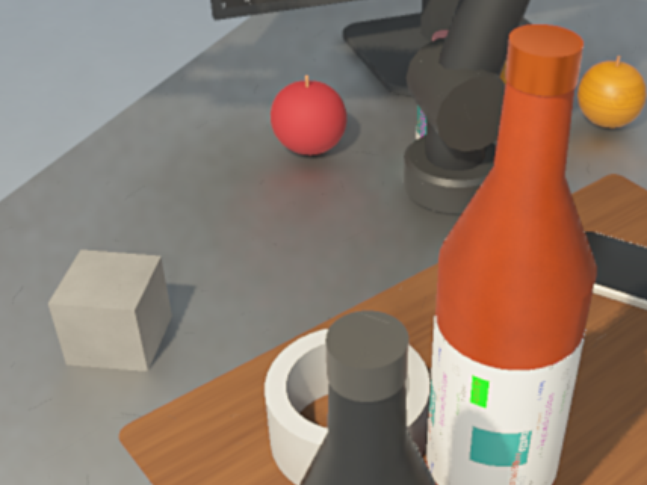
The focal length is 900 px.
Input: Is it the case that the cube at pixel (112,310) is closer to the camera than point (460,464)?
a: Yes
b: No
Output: b
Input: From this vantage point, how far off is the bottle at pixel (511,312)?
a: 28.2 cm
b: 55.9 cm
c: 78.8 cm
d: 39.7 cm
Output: d
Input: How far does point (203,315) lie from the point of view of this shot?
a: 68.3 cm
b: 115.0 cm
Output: a
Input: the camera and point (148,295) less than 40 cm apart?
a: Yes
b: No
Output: b
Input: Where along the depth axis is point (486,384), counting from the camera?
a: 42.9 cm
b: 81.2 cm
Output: a
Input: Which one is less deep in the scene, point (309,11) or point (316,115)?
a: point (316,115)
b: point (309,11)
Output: a
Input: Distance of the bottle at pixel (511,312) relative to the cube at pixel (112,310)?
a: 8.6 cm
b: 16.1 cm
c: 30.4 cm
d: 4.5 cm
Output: c
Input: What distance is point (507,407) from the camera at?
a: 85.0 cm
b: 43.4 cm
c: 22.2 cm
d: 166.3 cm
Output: b
